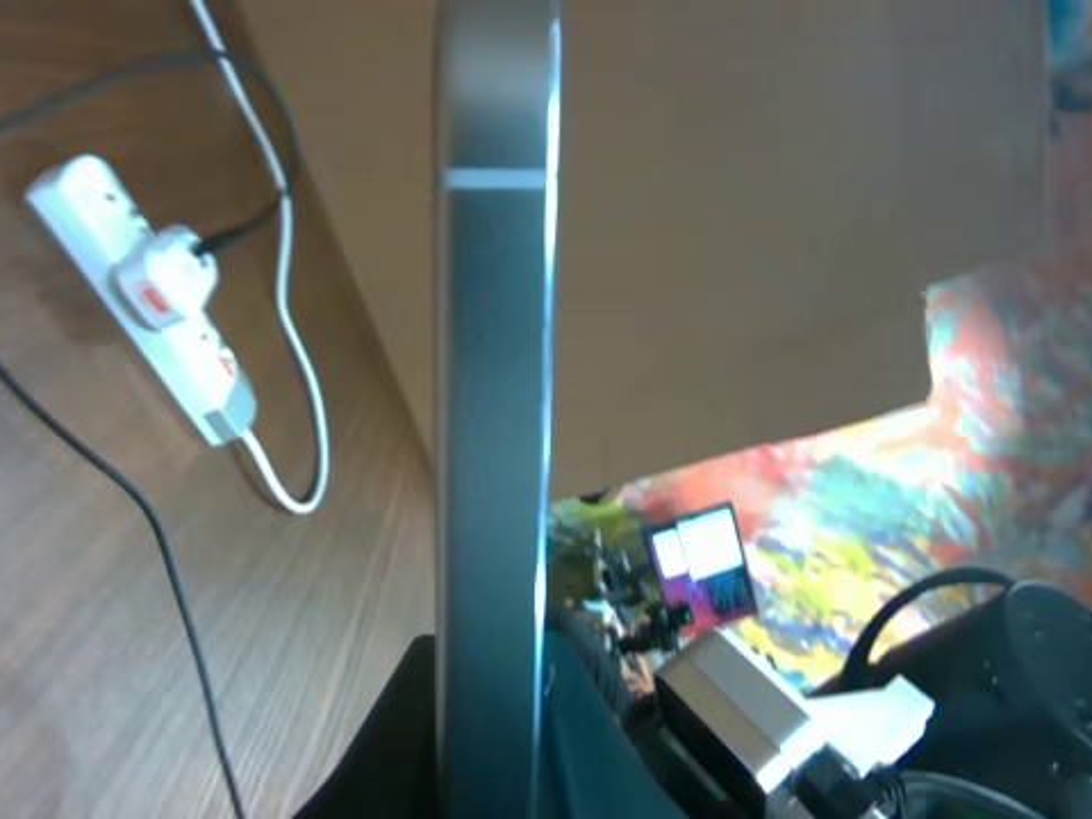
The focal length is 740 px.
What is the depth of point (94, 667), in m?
0.38
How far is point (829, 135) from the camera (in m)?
0.81
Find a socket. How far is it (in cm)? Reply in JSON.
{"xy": [153, 280], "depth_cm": 43.9}
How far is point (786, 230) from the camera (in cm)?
85.0
